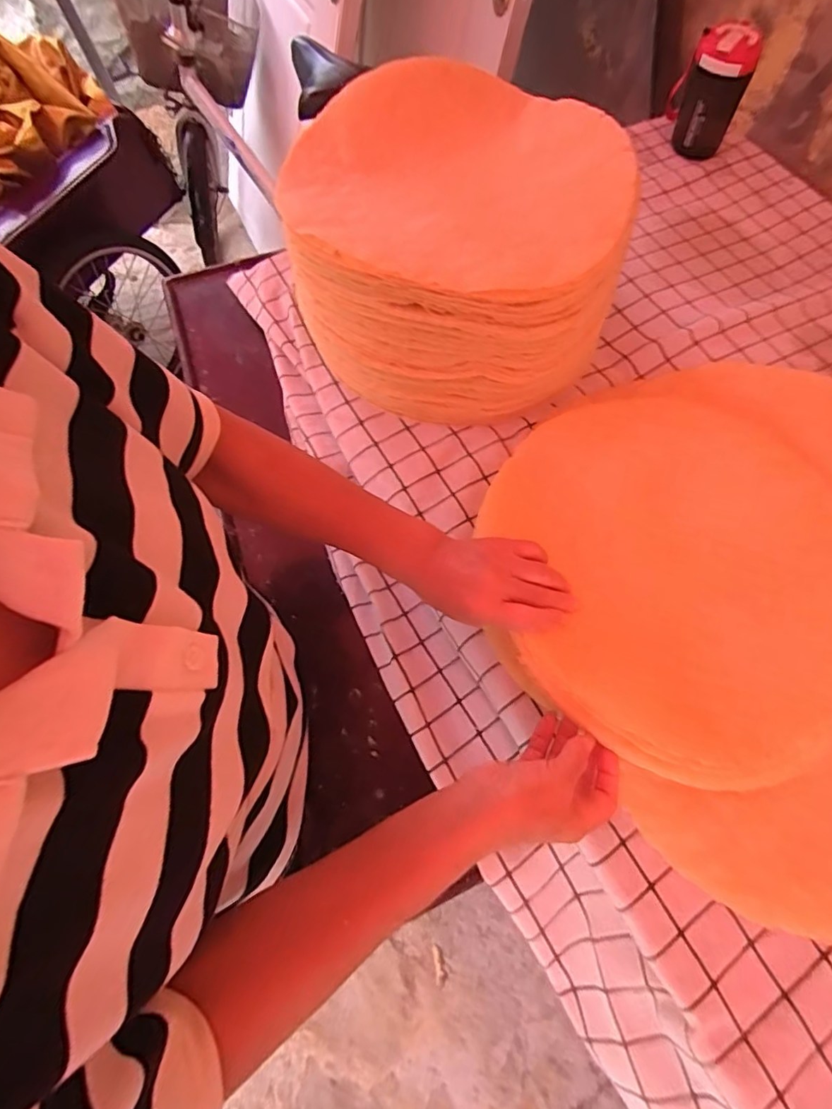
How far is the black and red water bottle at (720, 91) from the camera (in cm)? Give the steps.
Opposite edges: (741, 21), (679, 155)
True span ≈ 22.0 cm
Span in pixels = sqrt((741 - 679)^2 + (155 - 21)^2) = 148 px
Focal length ≈ 520 px
Depth = focal length * true span / span in pixels = 520 * 22.0 / 148 = 77.3 cm
